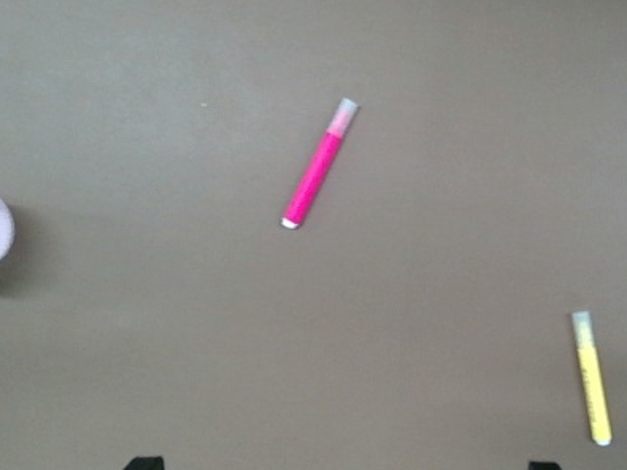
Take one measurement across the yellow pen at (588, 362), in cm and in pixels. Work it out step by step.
Physical size ≈ 13.5 cm
Edges: (579, 311), (603, 445)
Size in the image = √((603 − 579)² + (445 − 311)²) = 136 px
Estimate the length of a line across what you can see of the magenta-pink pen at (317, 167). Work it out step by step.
Physical size ≈ 13.4 cm
Edges: (288, 227), (351, 100)
Size in the image = √((351 − 288)² + (227 − 100)²) = 142 px
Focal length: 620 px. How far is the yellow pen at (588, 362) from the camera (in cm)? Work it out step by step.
Distance = focal length × physical size / size in the image = 620 × 13.5 / 136 = 61.5 cm
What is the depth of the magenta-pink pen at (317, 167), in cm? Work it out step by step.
Distance = focal length × physical size / size in the image = 620 × 13.4 / 142 = 58.5 cm
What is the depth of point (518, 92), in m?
0.579
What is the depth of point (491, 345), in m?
0.600
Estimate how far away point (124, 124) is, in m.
0.596
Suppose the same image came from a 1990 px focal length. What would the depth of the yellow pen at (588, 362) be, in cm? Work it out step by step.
Distance = focal length × physical size / size in the image = 1990 × 13.5 / 136 = 197.5 cm
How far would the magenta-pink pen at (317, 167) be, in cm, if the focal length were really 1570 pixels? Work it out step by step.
Distance = focal length × physical size / size in the image = 1570 × 13.4 / 142 = 148.2 cm
